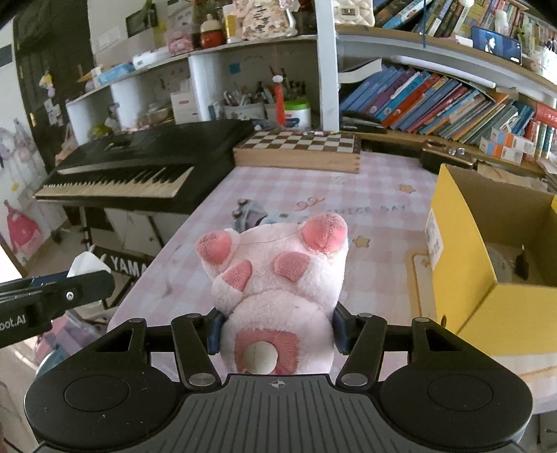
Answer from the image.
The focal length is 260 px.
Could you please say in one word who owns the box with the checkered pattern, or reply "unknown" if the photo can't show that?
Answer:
Unknown
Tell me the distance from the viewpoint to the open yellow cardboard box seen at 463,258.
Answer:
20.7 cm
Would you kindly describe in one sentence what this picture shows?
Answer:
A pale pink plush toy sits on a white table in front of a black gripper, with a black musical keyboard to the left, an open yellow box to the right, and shelves of books behind.
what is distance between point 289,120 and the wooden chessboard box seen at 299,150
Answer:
21.6 cm
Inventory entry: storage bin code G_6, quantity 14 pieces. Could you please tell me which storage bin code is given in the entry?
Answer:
Bin code G_6
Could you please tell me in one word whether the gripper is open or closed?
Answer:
Open
